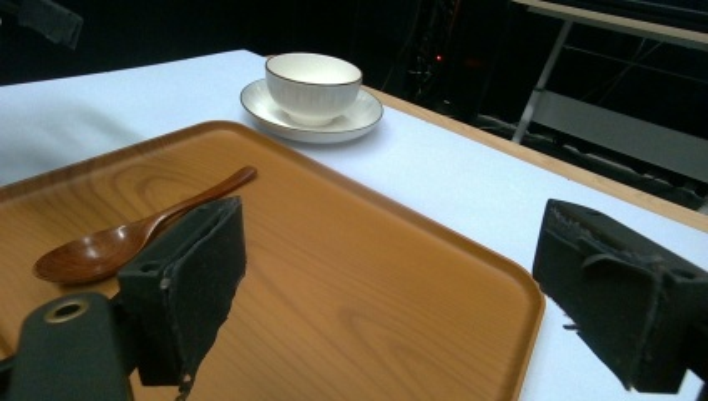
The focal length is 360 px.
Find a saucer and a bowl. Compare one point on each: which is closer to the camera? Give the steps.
Saucer: at (359, 119), depth ≈ 46.6 cm
Bowl: at (323, 86), depth ≈ 39.0 cm
Compare the depths: 39.0 < 46.6
Closer to the camera: bowl
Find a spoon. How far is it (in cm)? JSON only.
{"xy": [89, 258], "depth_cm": 23.7}
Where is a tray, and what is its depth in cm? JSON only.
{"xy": [384, 313], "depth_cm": 24.7}
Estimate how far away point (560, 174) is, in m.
0.473
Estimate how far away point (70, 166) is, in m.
0.311
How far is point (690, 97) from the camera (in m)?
1.494
